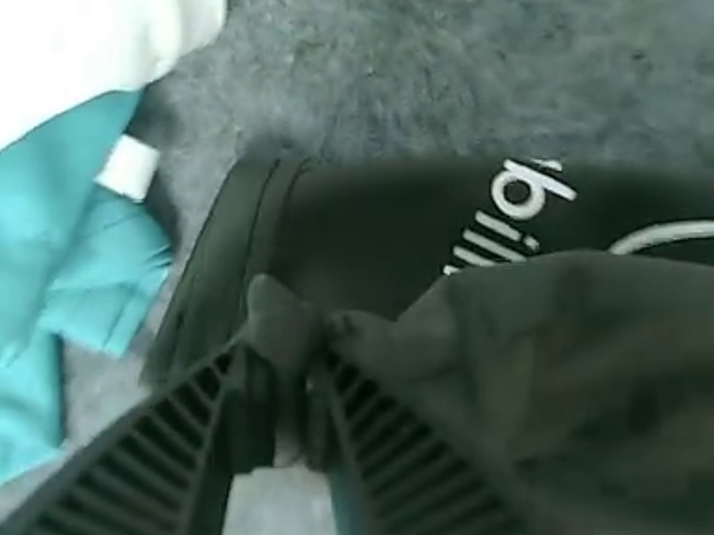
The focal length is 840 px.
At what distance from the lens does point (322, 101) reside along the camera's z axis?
0.227 metres

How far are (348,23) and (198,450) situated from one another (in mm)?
148

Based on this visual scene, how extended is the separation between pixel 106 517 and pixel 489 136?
161 mm

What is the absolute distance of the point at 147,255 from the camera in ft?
0.705

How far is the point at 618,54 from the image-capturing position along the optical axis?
0.223m

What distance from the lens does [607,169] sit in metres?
0.213

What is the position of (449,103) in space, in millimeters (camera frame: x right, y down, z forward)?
(25, -44, 226)

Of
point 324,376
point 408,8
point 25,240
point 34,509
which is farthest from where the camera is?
point 408,8

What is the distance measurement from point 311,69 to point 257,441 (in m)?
0.129

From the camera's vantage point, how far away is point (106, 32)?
177mm

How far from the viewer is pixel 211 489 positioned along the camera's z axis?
0.347 feet

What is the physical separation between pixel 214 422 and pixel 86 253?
11.0 centimetres

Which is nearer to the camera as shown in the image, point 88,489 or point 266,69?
point 88,489

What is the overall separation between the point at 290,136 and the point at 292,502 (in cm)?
10.4

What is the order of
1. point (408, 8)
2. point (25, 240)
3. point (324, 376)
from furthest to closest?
point (408, 8) > point (25, 240) > point (324, 376)

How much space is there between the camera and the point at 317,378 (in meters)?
0.124

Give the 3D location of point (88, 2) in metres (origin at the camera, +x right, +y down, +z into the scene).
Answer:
(-0.057, -0.056, 0.176)

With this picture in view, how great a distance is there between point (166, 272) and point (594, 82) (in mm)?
126

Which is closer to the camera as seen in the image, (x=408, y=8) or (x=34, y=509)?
(x=34, y=509)

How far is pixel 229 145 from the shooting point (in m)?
0.229

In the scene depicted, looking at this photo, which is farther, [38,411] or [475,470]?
[38,411]

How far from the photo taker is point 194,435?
0.108 m

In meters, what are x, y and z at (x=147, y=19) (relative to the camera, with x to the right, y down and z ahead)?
(-0.046, -0.055, 0.183)
